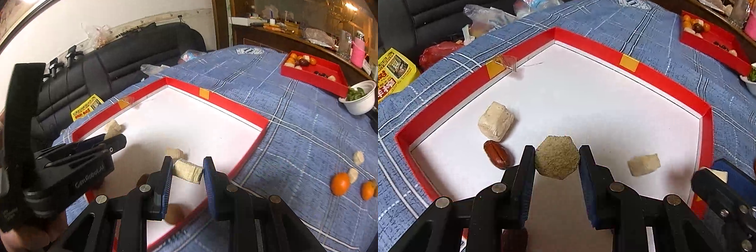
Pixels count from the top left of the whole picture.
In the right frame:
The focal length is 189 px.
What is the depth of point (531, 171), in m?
0.097
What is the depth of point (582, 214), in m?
0.126
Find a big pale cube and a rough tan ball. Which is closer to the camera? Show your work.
Big pale cube: pixel (495, 121), depth ≈ 15.0 cm
Rough tan ball: pixel (557, 161), depth ≈ 10.7 cm
Compare the depths: 10.7 < 15.0
Answer: rough tan ball
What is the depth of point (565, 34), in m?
0.269
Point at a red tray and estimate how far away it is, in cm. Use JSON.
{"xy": [656, 76], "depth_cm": 22.3}
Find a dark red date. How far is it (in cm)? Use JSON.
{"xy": [497, 154], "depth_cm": 14.1}
